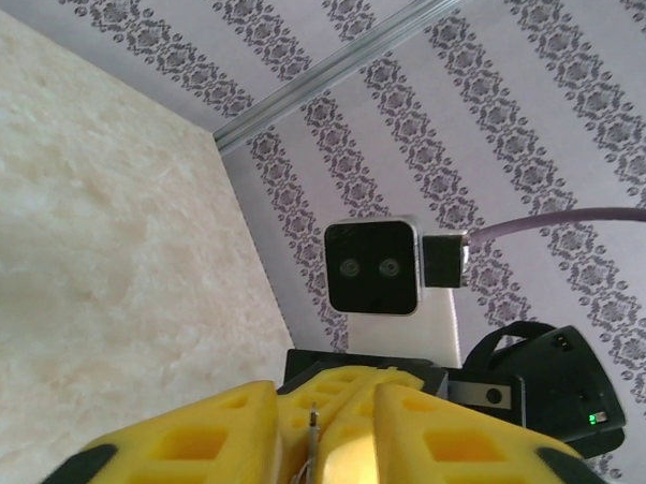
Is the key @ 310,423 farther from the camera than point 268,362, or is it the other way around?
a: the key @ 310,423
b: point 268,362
b
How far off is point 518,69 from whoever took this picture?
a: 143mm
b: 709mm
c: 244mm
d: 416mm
b
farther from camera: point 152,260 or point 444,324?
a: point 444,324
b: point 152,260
b
